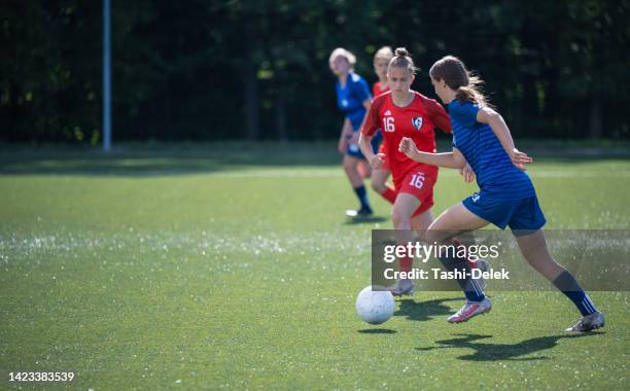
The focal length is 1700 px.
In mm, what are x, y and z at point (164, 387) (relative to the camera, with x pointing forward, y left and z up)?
(9545, 848, -1080)

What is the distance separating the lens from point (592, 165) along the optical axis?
4315 cm

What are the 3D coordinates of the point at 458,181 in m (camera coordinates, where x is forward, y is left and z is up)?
(35.32, -2.99, 0.29)

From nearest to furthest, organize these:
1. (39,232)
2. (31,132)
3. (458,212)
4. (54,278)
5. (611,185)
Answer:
(458,212) < (54,278) < (39,232) < (611,185) < (31,132)

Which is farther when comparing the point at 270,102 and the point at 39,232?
the point at 270,102

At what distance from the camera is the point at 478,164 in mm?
11978

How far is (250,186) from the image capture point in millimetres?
33909

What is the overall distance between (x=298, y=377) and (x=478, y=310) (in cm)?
291

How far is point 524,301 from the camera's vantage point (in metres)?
14.1

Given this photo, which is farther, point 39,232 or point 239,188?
point 239,188

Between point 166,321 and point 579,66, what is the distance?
49.6 metres

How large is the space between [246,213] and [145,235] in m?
4.50

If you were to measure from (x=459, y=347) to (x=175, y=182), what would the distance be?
2426 cm

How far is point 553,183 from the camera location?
33.7 meters

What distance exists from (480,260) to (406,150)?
301 cm

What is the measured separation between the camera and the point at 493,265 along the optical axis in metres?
17.5

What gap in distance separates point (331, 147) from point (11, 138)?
1137cm

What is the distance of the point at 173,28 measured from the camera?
64.3m

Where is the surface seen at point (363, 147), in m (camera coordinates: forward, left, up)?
(15.09, -0.43, 0.43)

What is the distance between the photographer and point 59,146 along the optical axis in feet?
196

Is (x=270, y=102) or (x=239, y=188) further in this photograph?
(x=270, y=102)

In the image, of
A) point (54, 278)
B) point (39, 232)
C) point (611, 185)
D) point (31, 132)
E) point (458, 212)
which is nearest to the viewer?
point (458, 212)

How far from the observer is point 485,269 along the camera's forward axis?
14.8 meters
